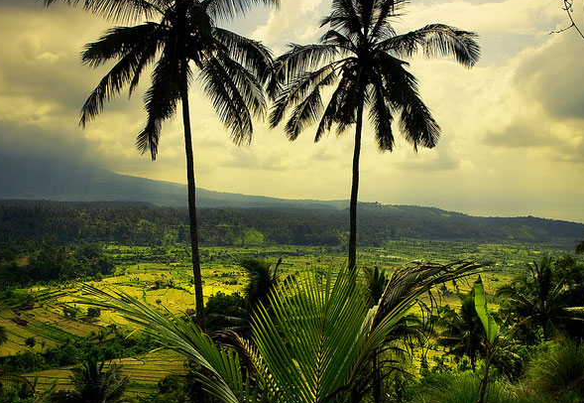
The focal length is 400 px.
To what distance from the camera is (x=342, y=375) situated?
6.15 ft

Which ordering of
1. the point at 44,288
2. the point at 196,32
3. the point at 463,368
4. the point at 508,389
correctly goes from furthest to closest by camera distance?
the point at 44,288
the point at 463,368
the point at 196,32
the point at 508,389

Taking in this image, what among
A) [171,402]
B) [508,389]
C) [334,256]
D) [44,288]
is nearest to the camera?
[334,256]

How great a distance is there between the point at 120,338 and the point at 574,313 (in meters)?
50.6

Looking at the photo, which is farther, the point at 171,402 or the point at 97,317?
the point at 97,317

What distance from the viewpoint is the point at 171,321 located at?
81.8 inches

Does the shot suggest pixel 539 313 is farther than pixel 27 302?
No

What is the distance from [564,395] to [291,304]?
21.5 ft

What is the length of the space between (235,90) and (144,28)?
94.0 inches

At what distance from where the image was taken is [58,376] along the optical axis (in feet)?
123

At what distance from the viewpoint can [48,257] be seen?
77154 millimetres

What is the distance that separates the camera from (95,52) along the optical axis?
9454mm

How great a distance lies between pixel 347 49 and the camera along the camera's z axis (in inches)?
468

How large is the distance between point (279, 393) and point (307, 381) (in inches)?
6.6

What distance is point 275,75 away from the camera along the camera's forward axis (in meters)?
11.9

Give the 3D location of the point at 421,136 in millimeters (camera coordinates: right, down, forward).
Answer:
(3745, -1788, 11752)

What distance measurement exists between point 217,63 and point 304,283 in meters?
9.39

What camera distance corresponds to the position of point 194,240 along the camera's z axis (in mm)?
10683

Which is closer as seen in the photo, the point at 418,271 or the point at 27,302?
the point at 418,271

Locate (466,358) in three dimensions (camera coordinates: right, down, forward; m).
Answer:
(9.39, 8.49, 20.57)

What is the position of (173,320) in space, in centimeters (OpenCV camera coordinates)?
(-63, 64, 212)

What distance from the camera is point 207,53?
34.2 ft

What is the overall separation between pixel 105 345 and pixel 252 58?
48040mm
